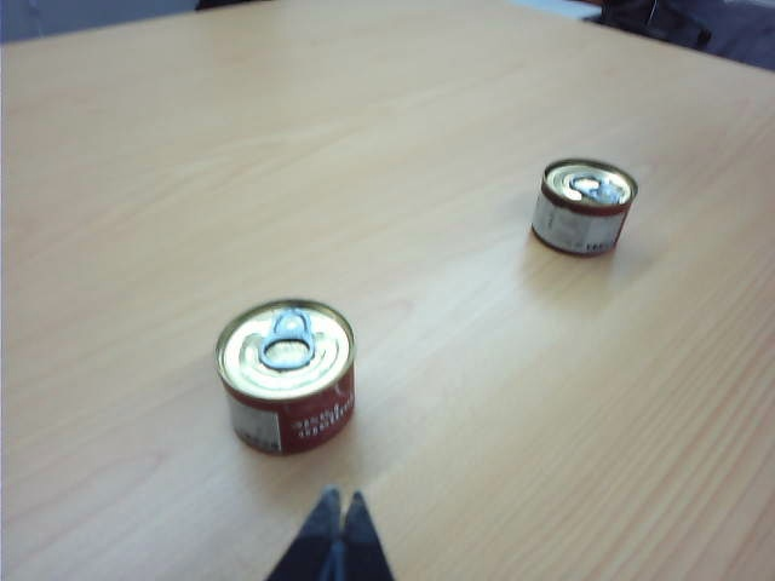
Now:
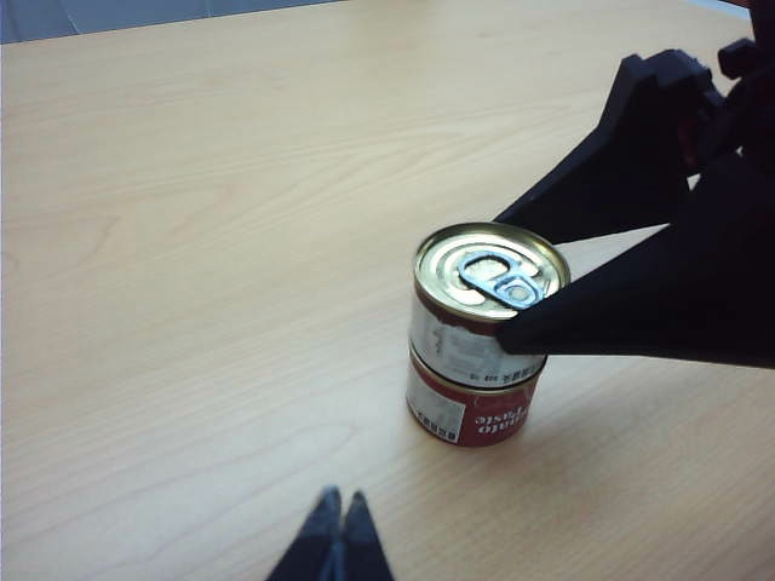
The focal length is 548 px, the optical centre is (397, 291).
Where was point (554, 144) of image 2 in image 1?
[379, 144]
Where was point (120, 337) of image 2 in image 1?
out of view
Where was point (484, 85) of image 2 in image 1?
[313, 91]
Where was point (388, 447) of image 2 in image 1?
[201, 467]
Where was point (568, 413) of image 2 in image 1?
[384, 400]
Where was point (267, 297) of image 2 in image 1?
[72, 333]
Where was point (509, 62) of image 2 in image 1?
[337, 67]
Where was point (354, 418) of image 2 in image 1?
[166, 444]
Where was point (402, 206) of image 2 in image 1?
[225, 220]
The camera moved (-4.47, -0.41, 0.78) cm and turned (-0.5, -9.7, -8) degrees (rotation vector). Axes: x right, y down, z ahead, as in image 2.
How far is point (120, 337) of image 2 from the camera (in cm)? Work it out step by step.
Match in image 1: out of view, so can't triangulate
Estimated depth ≈ 26.5 cm
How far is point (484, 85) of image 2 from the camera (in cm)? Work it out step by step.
Match in image 1: (313, 91)
Lens distortion: small
Without the rotation = (313, 91) rotated by (0.5, 9.7, 8) degrees = (435, 84)
Shift in x = 435 − 484 = -49 px
Pixels from centre = 435 − 397 = 38 px
Depth = (focal length × move right − pixels from centre × move ahead) ÷ shift = (548 × (-4.47) − 38 × 0.78) ÷ (-49) = (-2449.56 − 29.64) ÷ (-49) = -2479.2 ÷ (-49) = 50.6 cm
